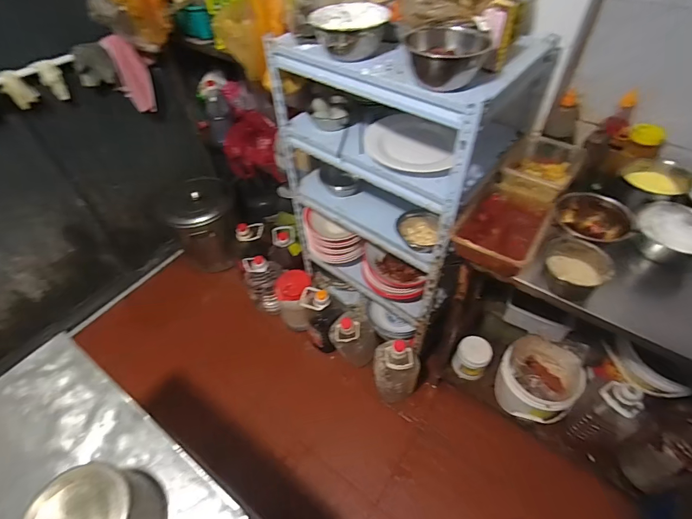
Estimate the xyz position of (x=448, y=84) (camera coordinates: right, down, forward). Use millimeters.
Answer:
(204, -349, 744)

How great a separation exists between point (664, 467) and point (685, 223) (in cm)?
72.7

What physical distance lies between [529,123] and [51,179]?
5.893 ft

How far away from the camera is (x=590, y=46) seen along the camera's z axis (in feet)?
3.366

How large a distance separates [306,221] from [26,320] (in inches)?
56.09

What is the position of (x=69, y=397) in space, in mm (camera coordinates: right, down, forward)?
(-541, 271, 731)

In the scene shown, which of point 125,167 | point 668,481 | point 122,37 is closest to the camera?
point 668,481

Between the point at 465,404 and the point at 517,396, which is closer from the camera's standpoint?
the point at 517,396

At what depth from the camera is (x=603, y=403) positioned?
3.619 ft

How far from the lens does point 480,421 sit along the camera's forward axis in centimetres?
146.9

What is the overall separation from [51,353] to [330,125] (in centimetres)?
88.5

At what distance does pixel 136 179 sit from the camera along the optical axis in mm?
1805

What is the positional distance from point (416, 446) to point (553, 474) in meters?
0.485

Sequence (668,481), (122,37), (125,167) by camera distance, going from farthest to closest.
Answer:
(125,167) > (122,37) > (668,481)

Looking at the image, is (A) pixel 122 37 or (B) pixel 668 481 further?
(A) pixel 122 37

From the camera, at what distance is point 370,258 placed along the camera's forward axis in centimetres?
129.4

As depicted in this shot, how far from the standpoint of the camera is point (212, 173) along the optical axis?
6.933ft

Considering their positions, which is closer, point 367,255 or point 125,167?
point 367,255

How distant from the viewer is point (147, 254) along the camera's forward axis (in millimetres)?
2026

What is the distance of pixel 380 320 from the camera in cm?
153.7

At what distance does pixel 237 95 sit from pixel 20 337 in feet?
4.939

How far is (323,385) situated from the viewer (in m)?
1.564

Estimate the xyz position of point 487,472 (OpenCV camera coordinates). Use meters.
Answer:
(0.547, 0.822, 1.442)
